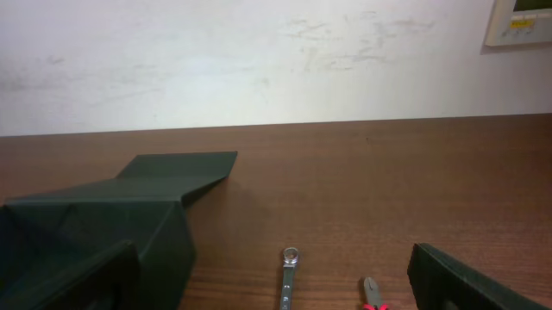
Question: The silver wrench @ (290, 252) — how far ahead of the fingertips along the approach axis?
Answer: Around 18.1 cm forward.

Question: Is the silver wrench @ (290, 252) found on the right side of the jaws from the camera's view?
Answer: yes

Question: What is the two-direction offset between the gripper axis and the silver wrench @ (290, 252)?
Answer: Go 1.9 cm right and 17.3 cm down.

